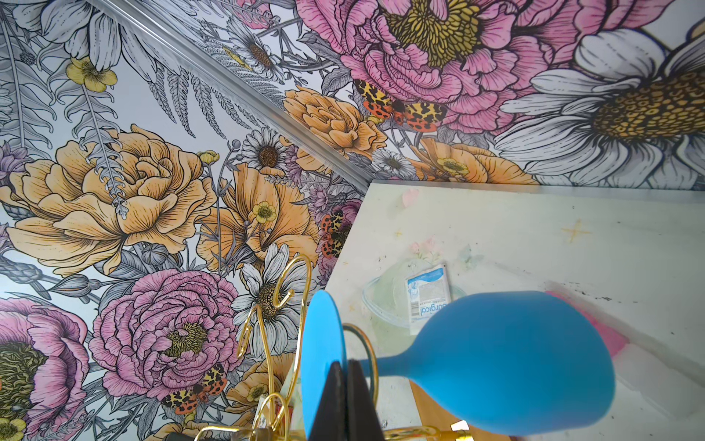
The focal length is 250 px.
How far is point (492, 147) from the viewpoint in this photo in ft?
1.289

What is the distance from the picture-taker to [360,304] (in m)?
0.621

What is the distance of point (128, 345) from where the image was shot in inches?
23.12

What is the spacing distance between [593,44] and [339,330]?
29.8 centimetres

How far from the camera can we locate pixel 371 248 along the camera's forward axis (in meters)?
0.662

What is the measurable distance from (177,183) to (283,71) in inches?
13.86

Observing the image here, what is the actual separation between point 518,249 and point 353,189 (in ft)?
1.743

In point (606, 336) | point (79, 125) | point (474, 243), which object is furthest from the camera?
point (79, 125)

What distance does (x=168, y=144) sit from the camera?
1.862 feet

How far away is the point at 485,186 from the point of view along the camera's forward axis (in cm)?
48.2

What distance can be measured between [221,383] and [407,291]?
1.951 ft

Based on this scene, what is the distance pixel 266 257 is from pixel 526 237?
24.31 inches

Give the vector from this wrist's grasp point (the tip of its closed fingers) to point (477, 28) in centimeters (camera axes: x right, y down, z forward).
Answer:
(12.7, -23.3, 14.4)

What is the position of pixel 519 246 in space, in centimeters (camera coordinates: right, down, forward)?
(27.6, 2.4, 39.3)

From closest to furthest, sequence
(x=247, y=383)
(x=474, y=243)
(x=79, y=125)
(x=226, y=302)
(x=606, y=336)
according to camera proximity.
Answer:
(x=606, y=336)
(x=474, y=243)
(x=79, y=125)
(x=226, y=302)
(x=247, y=383)

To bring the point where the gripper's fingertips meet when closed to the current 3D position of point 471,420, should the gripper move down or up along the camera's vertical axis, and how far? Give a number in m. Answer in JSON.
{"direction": "down", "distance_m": 0.034}

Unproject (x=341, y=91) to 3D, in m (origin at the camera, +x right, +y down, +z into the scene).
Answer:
(-0.009, -0.235, 0.450)

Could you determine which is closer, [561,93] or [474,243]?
[561,93]

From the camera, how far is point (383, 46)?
315 mm

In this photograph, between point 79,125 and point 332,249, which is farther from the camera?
point 332,249

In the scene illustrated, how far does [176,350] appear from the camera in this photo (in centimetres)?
63.9

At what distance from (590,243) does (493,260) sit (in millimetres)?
121

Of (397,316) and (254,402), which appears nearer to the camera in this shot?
(397,316)

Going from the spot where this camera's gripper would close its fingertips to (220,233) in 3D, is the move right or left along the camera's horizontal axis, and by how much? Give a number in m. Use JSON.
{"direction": "left", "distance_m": 0.330}

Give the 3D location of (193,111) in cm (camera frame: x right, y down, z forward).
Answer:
(-36.0, -26.1, 58.2)

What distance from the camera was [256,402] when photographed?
2.527 ft

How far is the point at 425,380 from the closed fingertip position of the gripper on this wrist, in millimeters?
41
